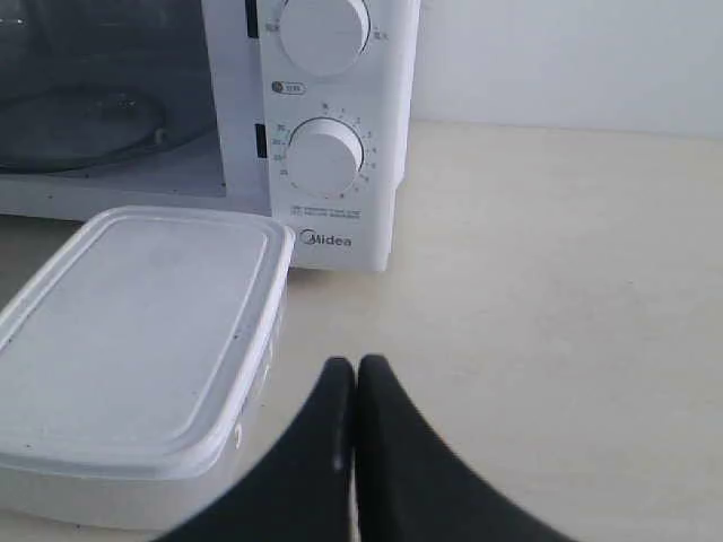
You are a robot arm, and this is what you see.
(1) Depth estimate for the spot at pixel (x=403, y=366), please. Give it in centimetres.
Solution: The camera is 35.9 centimetres from the spot at pixel (x=403, y=366).
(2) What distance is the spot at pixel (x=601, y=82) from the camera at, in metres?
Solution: Somewhere near 0.646 metres.
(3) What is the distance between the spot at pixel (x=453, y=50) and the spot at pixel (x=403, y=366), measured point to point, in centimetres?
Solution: Roughly 42.2 centimetres in a straight line.
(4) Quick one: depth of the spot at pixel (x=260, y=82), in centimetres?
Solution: It's roughly 34.2 centimetres from the lens.
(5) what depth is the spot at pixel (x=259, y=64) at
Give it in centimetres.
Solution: The camera is 33.3 centimetres from the spot at pixel (x=259, y=64).
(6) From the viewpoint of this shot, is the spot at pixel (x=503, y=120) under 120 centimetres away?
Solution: yes
